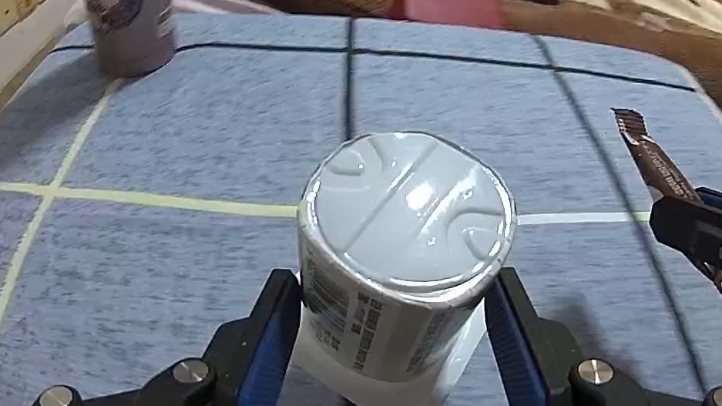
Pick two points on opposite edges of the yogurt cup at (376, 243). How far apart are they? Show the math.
Real size ≈ 4.2 cm
Edge pixels: (301, 201), (480, 302)
Apparent size = √((480 - 301)² + (302 - 201)²) = 206 px
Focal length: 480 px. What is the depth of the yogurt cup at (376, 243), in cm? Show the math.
Depth = focal length · real size / apparent size = 480 · 4.2 / 206 = 9.8 cm
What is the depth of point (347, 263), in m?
0.09
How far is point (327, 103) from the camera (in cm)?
29.3
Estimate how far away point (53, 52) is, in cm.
31.0
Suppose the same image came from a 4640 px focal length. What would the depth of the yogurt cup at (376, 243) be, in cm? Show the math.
Depth = focal length · real size / apparent size = 4640 · 4.2 / 206 = 94.6 cm
